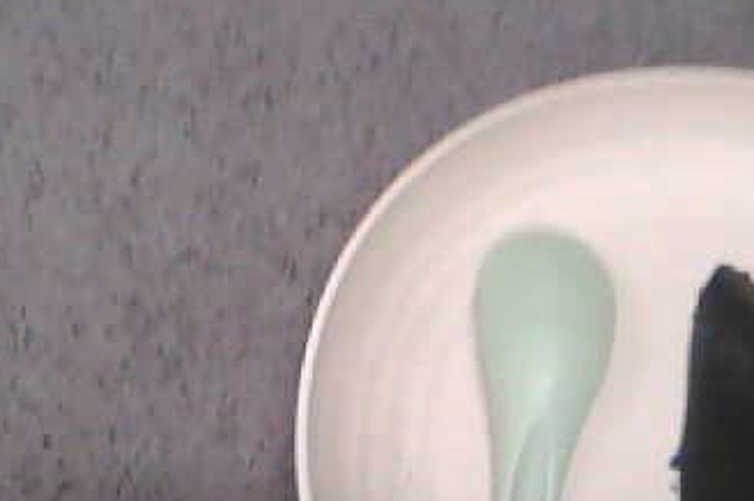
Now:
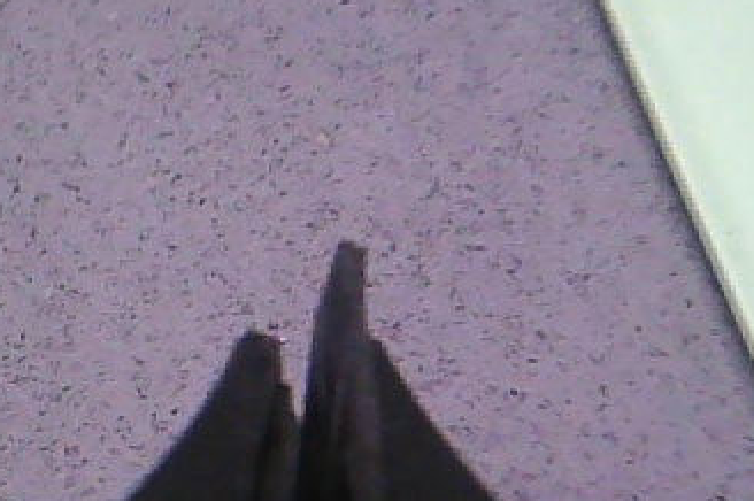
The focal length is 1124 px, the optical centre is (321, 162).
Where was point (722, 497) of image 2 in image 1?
out of view
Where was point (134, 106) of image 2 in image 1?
out of view
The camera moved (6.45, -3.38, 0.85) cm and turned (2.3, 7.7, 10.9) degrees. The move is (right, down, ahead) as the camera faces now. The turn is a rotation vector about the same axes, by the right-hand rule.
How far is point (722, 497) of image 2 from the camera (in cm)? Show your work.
Match in image 1: out of view, so can't triangulate
Depth by eye ≈ 30.2 cm
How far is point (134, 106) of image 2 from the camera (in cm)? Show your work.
Match in image 1: out of view, so can't triangulate
Depth by eye ≈ 38.0 cm
